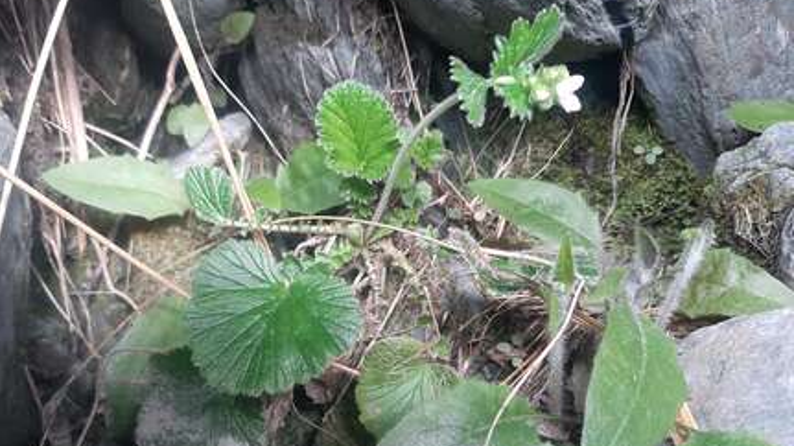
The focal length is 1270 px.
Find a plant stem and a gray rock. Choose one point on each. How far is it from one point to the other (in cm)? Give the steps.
Plant stem: at (371, 225), depth ≈ 37.1 cm
Gray rock: at (210, 144), depth ≈ 40.8 cm
Difference across the image ≈ 5.8 cm
Depth difference = 40.8 − 37.1 = 3.7 cm
Distance = √(difference across the image² + depth difference²) = √(5.8² + 3.7²) = 6.9 cm
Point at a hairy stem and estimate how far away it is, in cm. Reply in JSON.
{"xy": [406, 153], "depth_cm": 36.3}
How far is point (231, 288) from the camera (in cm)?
33.8
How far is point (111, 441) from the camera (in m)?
0.362
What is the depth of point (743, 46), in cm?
38.2
